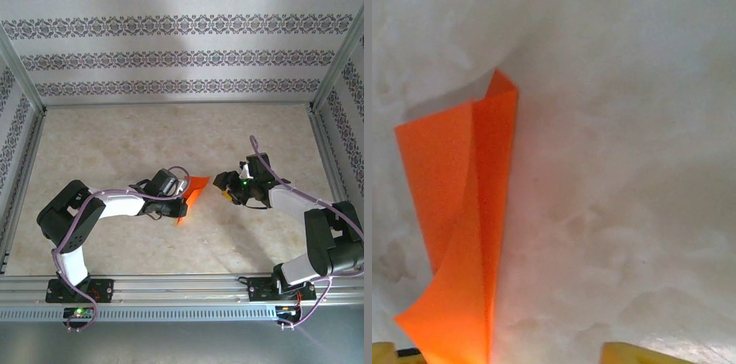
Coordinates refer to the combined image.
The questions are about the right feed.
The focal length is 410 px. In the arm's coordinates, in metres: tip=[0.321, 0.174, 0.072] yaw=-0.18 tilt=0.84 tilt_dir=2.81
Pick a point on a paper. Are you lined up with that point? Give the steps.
Paper: at (460, 226)
Going straight down, the gripper lands at: (637, 275)
Offset right in the image ≈ -0.080 m
Offset up in the image ≈ -0.003 m
Image right, in the arm's axes = (cos(yaw), sin(yaw)) = (cos(-0.18), sin(-0.18)) = (0.984, -0.179)
Image up, in the arm's axes = (-sin(yaw), cos(yaw)) = (0.179, 0.984)
Move = offset right * image right + offset up * image up = -0.080 * (0.984, -0.179) + (-0.003) * (0.179, 0.984) = (-0.079, 0.011) m
Goal = tip + move = (0.321, 0.174) + (-0.079, 0.011) = (0.242, 0.185) m
Distance to move = sqrt((-0.079)^2 + 0.011^2) = 0.080 m
Lined up (within 0.02 m)? 0.080 >= 0.02, so no
